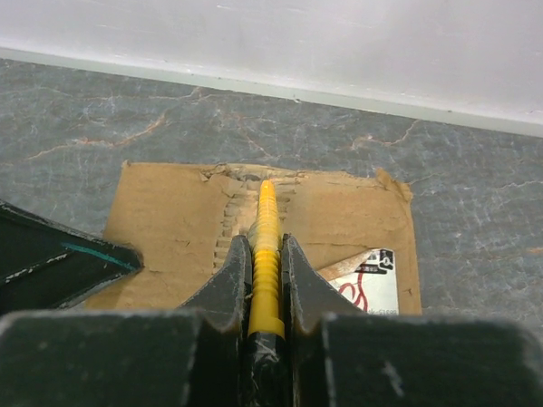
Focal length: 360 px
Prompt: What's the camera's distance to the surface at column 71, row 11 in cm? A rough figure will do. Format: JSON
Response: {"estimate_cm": 46}

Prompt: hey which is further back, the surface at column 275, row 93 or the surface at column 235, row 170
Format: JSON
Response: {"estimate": "surface at column 275, row 93"}

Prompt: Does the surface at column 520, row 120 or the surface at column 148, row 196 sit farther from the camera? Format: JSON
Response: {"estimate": "surface at column 520, row 120"}

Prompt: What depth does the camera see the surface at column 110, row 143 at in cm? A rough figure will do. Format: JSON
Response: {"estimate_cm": 46}

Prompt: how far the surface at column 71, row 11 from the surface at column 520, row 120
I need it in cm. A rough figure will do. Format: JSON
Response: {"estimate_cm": 62}

